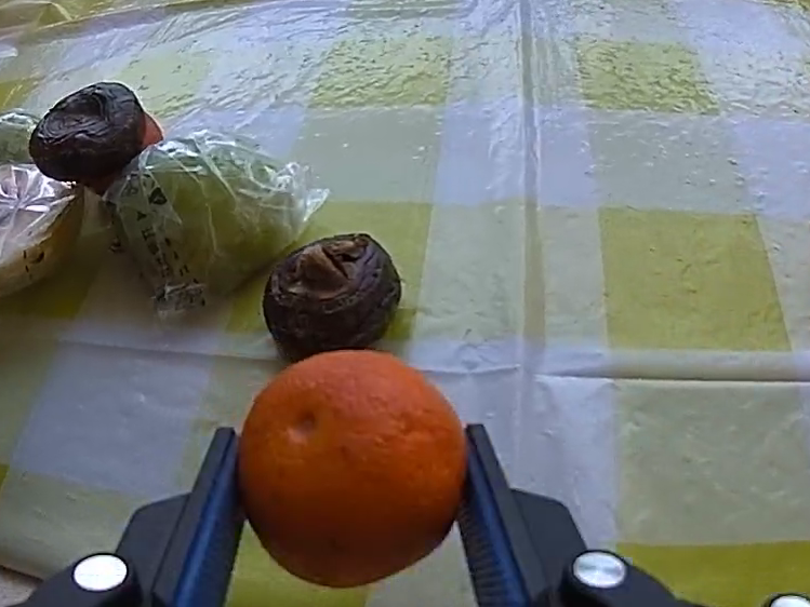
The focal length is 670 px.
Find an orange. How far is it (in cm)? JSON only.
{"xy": [353, 447], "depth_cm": 9.7}
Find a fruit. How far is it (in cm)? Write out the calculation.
Pixel: (334, 291)
Endpoints: (263, 306), (400, 282)
Span in the image = sqrt((400 - 263)^2 + (306 - 282)^2) = 139 px
Real span ≈ 3.8 cm
Depth = focal length * real span / span in the image = 670 * 3.8 / 139 = 18.3 cm
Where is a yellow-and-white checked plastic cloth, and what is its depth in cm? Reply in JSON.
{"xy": [737, 77], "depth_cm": 24.4}
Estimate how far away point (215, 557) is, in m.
0.089
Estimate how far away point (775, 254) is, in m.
0.182
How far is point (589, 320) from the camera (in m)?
0.179
